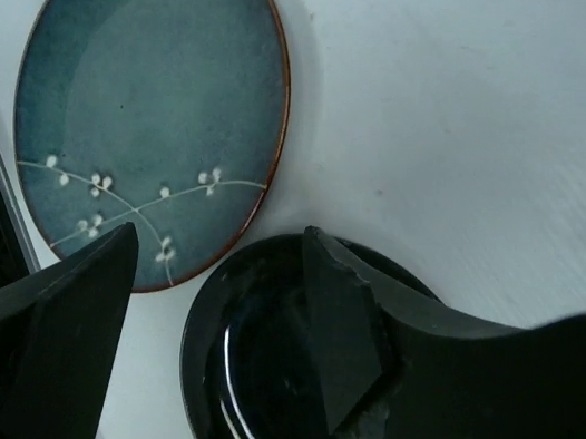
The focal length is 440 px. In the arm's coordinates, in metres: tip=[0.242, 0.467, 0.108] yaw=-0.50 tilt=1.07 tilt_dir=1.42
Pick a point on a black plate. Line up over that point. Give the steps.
Black plate: at (248, 370)
Going straight down, the gripper lands at: (298, 232)
Offset right in the image ≈ -0.035 m
Offset up in the image ≈ -0.074 m
Image right, in the arm's axes = (cos(yaw), sin(yaw)) = (cos(-0.50), sin(-0.50)) = (0.878, -0.479)
Image up, in the arm's axes = (-sin(yaw), cos(yaw)) = (0.479, 0.878)
Move = offset right × image right + offset up × image up = -0.035 × (0.878, -0.479) + (-0.074) × (0.479, 0.878) = (-0.066, -0.048) m
Target = tip + move = (0.242, 0.467) + (-0.066, -0.048) = (0.176, 0.419) m
Length of the move = √((-0.066)² + (-0.048)²) = 0.082 m
Lined up before moving (within 0.02 m)? 0.082 ≥ 0.02, so no
